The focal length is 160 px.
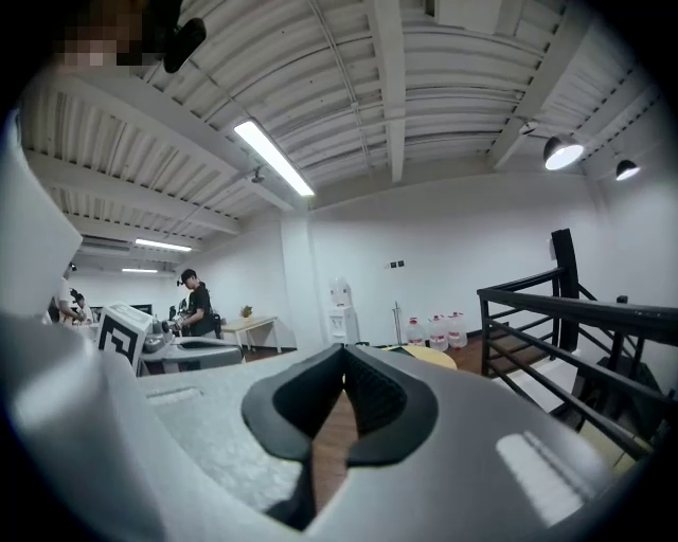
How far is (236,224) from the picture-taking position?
300.0cm

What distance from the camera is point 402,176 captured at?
2.208m

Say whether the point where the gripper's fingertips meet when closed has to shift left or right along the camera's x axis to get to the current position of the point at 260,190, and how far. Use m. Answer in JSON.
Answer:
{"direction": "left", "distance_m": 1.100}

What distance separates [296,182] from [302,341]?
2.258m

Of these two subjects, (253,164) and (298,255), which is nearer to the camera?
(253,164)

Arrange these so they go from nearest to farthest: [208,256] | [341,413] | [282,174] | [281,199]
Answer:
[341,413]
[282,174]
[281,199]
[208,256]

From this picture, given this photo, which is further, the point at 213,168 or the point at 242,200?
the point at 242,200

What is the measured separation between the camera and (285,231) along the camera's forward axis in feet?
8.447

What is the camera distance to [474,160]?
6.198 feet

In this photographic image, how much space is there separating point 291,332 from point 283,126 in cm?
299.6

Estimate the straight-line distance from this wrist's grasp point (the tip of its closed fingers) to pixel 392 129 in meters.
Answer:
1.906

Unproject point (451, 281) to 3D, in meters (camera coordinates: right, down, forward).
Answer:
(1.544, 0.158, 2.060)

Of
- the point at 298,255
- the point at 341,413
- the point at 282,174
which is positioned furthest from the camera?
the point at 298,255

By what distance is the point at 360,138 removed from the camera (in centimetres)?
160.7

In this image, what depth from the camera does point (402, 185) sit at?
2.204m

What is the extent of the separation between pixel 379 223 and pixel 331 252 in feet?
2.889

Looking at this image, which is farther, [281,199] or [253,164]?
[281,199]

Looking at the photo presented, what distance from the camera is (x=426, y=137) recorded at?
1.591 metres

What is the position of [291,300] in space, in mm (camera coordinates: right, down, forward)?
(-851, 484, 2481)

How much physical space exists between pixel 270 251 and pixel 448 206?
123.03 inches

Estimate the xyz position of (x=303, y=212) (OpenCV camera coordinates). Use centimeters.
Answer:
(-68.0, -95.7, 250.9)

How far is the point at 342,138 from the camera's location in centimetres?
158.8

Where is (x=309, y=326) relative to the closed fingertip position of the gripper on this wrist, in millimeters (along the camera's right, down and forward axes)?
(-536, 827, 2276)

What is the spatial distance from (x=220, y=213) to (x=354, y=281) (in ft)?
9.500

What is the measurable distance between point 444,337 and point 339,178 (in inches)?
112.50

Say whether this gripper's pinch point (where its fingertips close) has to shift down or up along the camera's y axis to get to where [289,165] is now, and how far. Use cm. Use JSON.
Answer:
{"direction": "up", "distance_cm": 101.4}

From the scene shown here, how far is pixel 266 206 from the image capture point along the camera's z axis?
112.44 inches
